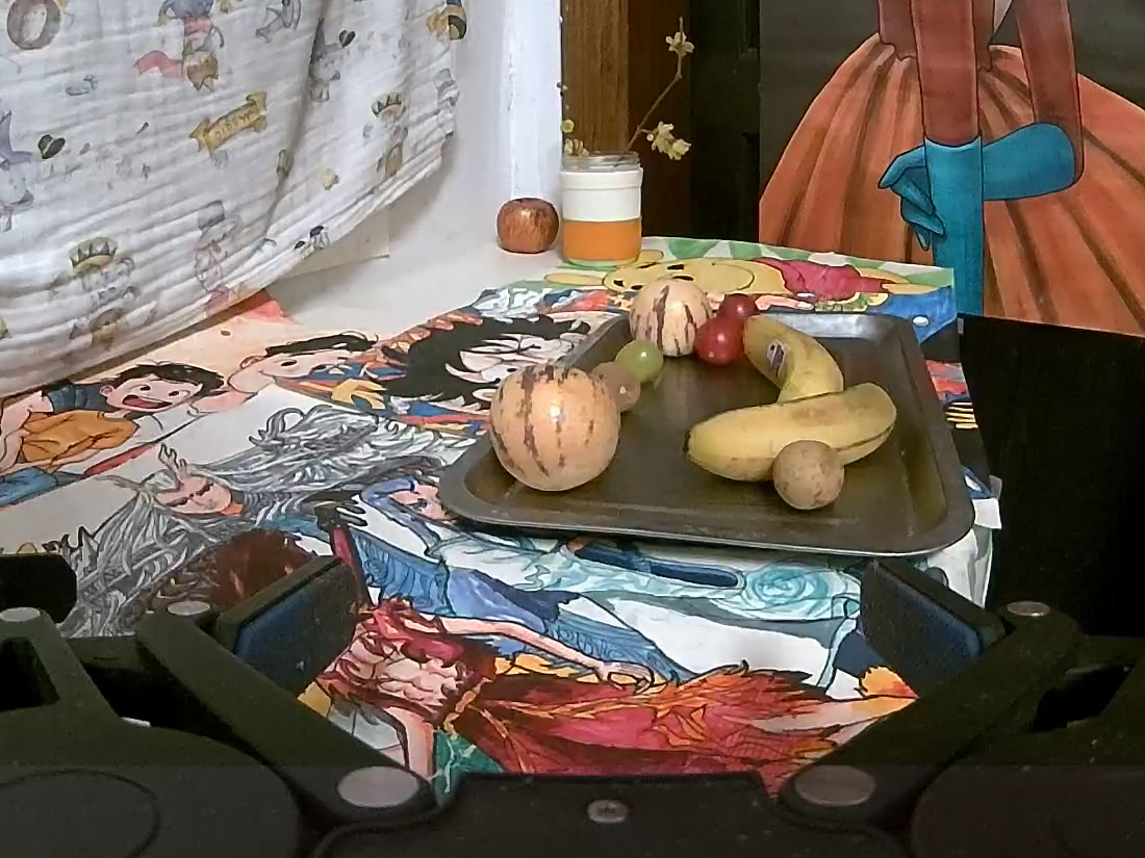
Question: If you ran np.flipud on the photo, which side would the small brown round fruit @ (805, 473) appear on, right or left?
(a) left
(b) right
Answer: (b) right

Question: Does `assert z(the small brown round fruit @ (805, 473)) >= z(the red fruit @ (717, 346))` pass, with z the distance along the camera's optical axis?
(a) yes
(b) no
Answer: (b) no

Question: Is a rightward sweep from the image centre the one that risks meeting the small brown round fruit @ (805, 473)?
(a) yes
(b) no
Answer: (a) yes

